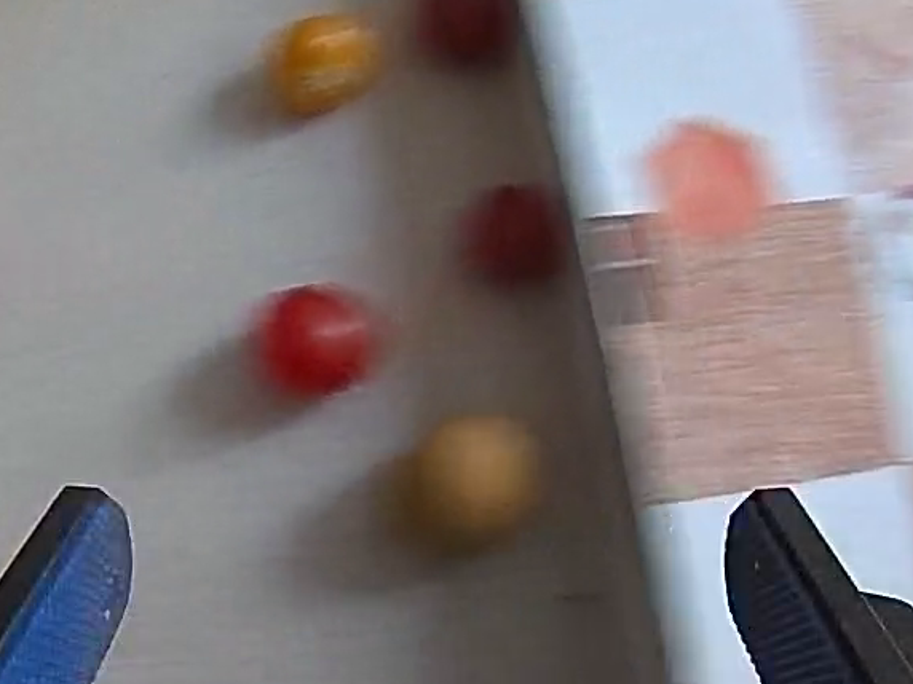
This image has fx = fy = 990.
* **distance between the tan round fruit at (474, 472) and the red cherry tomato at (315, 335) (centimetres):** 4.0
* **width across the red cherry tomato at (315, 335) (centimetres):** 2.3
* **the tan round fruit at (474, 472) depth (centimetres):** 16.9
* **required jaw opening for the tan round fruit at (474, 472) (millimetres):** 24
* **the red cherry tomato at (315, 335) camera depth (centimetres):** 18.5
